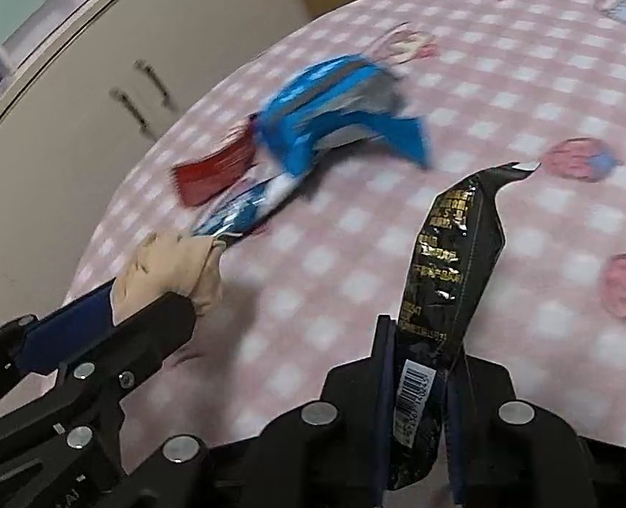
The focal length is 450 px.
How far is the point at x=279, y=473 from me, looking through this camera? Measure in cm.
The point at x=279, y=473 sits about 7 centimetres away.
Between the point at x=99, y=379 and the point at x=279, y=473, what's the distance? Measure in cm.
Looks like 7 centimetres.
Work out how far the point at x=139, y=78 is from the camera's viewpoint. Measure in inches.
The depth is 28 inches.
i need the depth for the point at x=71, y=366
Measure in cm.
12 centimetres.
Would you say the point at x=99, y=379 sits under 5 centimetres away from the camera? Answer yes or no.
No
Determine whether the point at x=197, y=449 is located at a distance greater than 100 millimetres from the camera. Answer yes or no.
No
